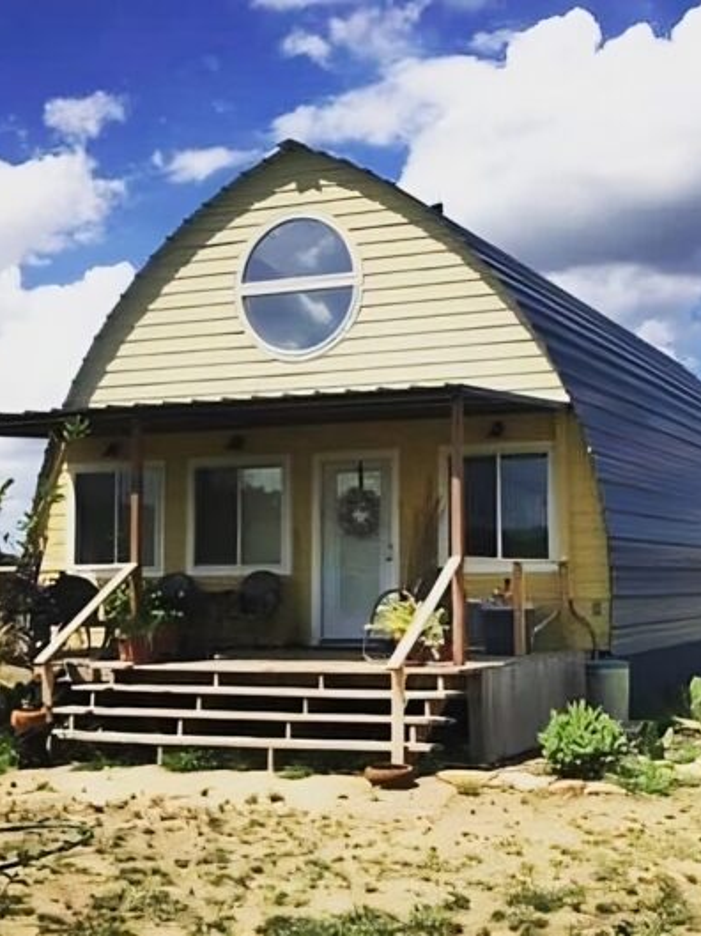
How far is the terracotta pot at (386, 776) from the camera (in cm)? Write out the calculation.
Edge pixels: (364, 776), (416, 776)
True span: about 34.9 cm
Span in pixels = 416 - 364 = 52 px
Focal length: about 1360 px
Distance from the camera = focal length * true span / span in pixels = 1360 * 34.9 / 52 = 912.8 cm
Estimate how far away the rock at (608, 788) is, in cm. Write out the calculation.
Edge pixels: (584, 791), (627, 791)
True span: about 27.9 cm
Span in pixels = 627 - 584 = 43 px
Distance from the camera = focal length * true span / span in pixels = 1360 * 27.9 / 43 = 882.4 cm
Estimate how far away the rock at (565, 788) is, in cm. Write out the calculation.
Edge pixels: (548, 788), (586, 788)
True span: about 24.6 cm
Span in pixels = 586 - 548 = 38 px
Distance from the camera = focal length * true span / span in pixels = 1360 * 24.6 / 38 = 880.4 cm
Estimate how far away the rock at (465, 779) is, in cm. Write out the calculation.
Edge pixels: (436, 776), (493, 778)
True span: about 38.1 cm
Span in pixels = sqrt((493 - 436)^2 + (778 - 776)^2) = 57 px
Distance from the camera = focal length * true span / span in pixels = 1360 * 38.1 / 57 = 909.1 cm
